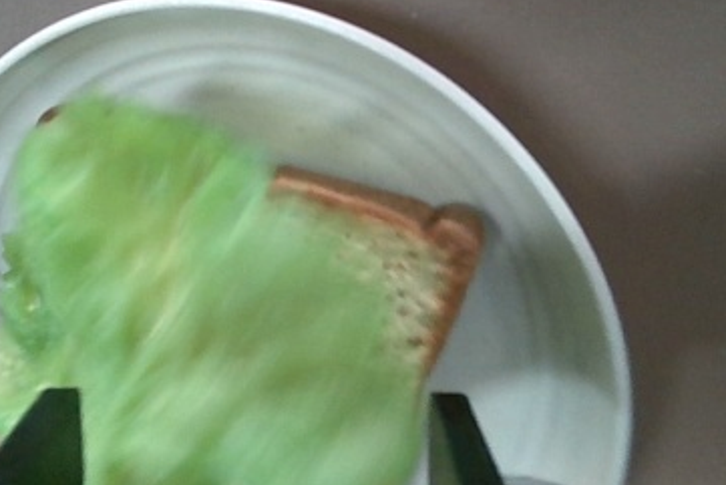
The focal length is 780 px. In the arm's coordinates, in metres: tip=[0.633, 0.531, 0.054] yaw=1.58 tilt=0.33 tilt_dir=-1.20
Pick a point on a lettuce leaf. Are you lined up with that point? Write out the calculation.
Lettuce leaf: pixel (200, 331)
Where the gripper would land: (294, 374)
Offset right in the image ≈ -0.022 m
Offset up in the image ≈ 0.010 m
Image right, in the arm's axes = (cos(yaw), sin(yaw)) = (cos(1.58), sin(1.58)) = (-0.009, 1.000)
Image up, in the arm's axes = (-sin(yaw), cos(yaw)) = (-1.000, -0.009)
Move = offset right × image right + offset up × image up = -0.022 × (-0.009, 1.000) + 0.010 × (-1.000, -0.009) = (-0.010, -0.022) m
New position = tip + move = (0.633, 0.531) + (-0.010, -0.022) = (0.623, 0.509) m
Length of the move = √((-0.010)² + (-0.022)²) = 0.024 m
Lined up (within 0.02 m)? 0.024 ≥ 0.02, so no
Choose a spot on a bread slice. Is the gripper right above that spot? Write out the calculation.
Bread slice: pixel (399, 260)
Where the gripper would land: (294, 374)
Offset right in the image ≈ 0.022 m
Offset up in the image ≈ 0.027 m
Image right, in the arm's axes = (cos(yaw), sin(yaw)) = (cos(1.58), sin(1.58)) = (-0.009, 1.000)
Image up, in the arm's axes = (-sin(yaw), cos(yaw)) = (-1.000, -0.009)
Move = offset right × image right + offset up × image up = 0.022 × (-0.009, 1.000) + 0.027 × (-1.000, -0.009) = (-0.027, 0.022) m
New position = tip + move = (0.633, 0.531) + (-0.027, 0.022) = (0.606, 0.553) m
Length of the move = √((-0.027)² + 0.022²) = 0.035 m
Lined up (within 0.02 m)? 0.035 ≥ 0.02, so no
